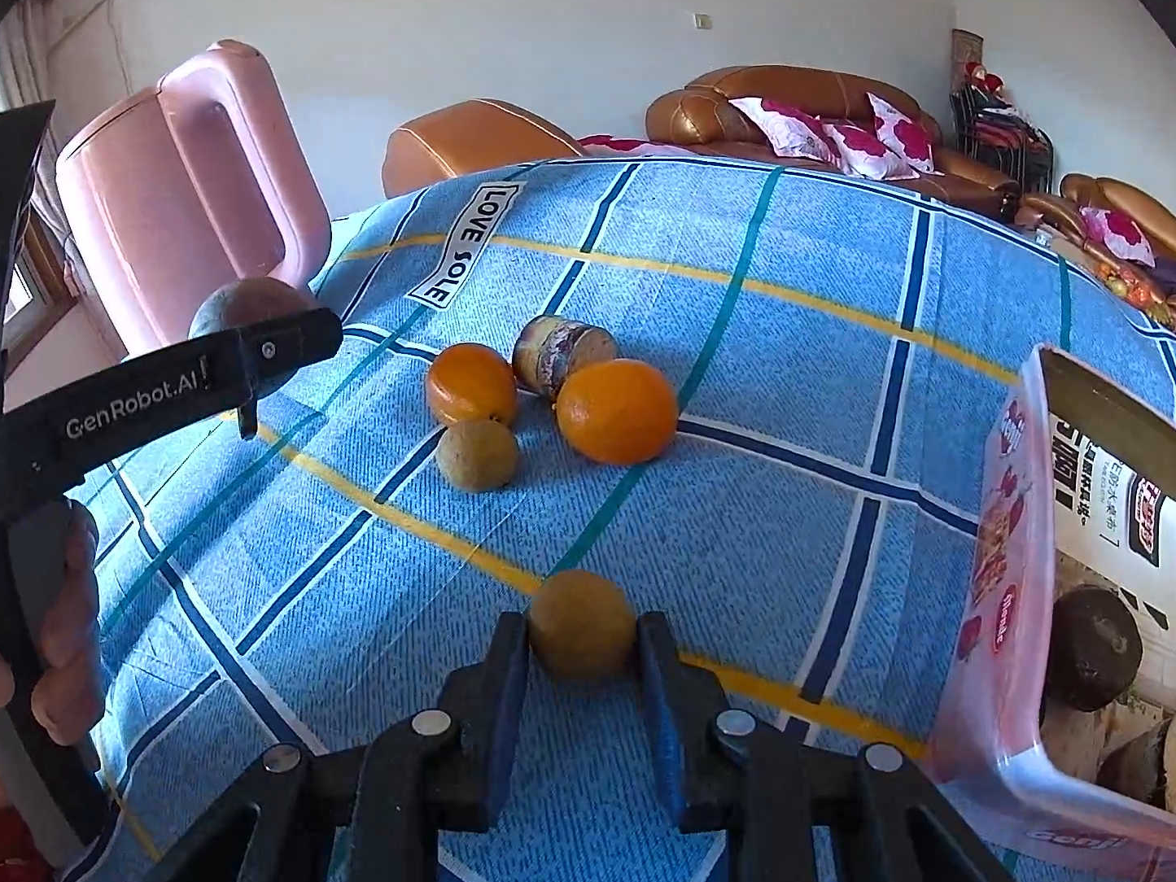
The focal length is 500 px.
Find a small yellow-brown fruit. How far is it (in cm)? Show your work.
Location: (581, 623)
Endpoints: (576, 679), (587, 570)
Apparent size = sqrt((587 - 576)^2 + (679 - 570)^2) = 110 px
Real size ≈ 2.5 cm
Depth = focal length * real size / apparent size = 500 * 2.5 / 110 = 11.4 cm
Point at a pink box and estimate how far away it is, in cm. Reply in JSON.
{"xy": [1003, 589], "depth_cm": 8.6}
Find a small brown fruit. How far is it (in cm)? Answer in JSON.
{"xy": [478, 455], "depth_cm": 16.2}
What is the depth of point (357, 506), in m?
0.176
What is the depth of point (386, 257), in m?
0.295
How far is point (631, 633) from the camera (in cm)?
11.1
